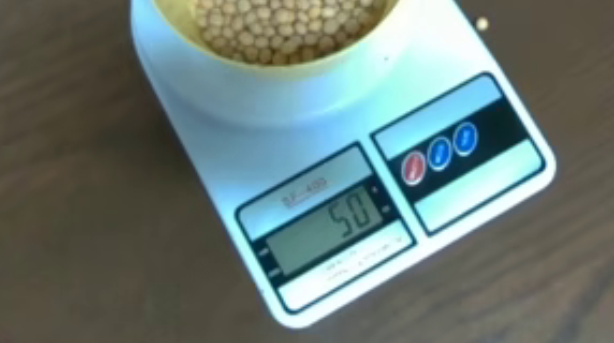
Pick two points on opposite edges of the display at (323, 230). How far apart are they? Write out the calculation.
Physical span ≈ 5.2 cm
Edge pixels: (274, 258), (374, 202)
Span in the image = √((374 - 274)² + (258 - 202)²) = 115 px
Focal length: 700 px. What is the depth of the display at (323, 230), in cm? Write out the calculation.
Depth = focal length × physical span / span in the image = 700 × 5.2 / 115 = 31.7 cm
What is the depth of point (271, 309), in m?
0.31
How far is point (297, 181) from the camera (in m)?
0.33
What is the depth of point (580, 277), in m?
0.33
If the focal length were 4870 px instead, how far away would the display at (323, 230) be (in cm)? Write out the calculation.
Depth = focal length × physical span / span in the image = 4870 × 5.2 / 115 = 220.2 cm
